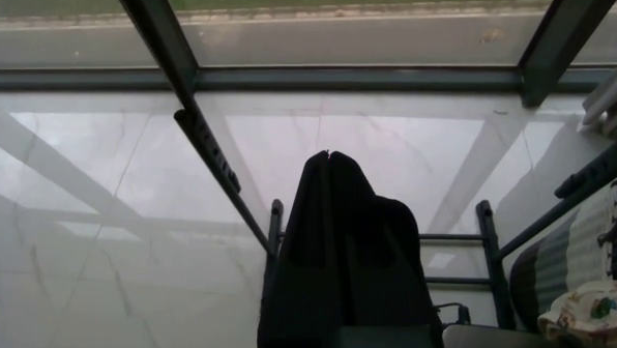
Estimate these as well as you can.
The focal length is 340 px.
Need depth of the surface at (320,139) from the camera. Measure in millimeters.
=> It's 1360 mm away.
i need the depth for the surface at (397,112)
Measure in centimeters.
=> Looks like 139.1 cm.
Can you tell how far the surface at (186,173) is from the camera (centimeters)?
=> Depth: 132.3 cm.
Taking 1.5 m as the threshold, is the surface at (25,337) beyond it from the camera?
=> No
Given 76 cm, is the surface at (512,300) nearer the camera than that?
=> No
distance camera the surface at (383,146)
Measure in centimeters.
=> 132.2 cm, roughly.
